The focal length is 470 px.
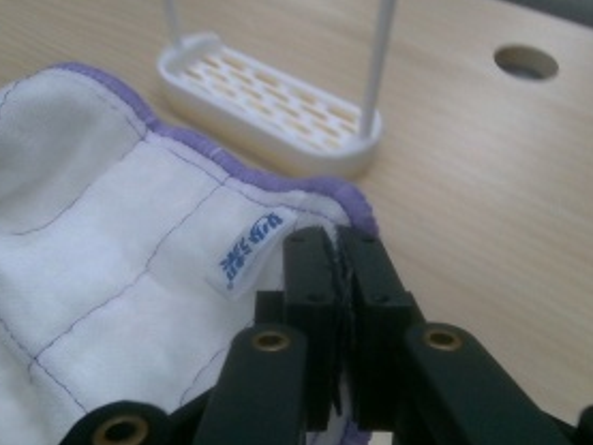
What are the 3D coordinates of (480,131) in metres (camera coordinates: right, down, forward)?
(0.126, -0.062, 0.322)

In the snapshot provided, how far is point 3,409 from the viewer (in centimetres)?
15.9

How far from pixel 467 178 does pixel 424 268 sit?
0.077 metres

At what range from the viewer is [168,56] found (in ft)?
1.070

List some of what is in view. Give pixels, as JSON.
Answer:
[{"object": "small white tag", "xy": [251, 253]}]

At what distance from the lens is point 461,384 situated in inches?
2.34

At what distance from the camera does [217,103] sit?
298 millimetres

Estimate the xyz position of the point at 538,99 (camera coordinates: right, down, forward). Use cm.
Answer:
(17.6, -9.0, 34.5)

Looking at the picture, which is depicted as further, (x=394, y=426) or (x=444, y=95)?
(x=444, y=95)

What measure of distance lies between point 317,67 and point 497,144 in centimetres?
14.4

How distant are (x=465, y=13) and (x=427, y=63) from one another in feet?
0.293

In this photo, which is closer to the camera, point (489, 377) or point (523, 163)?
point (489, 377)

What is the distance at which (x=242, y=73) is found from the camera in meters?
0.337

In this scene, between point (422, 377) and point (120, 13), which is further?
point (120, 13)

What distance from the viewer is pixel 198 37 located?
0.341m

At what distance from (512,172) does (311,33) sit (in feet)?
0.661

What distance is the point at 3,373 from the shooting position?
0.535 ft

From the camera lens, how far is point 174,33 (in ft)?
1.061
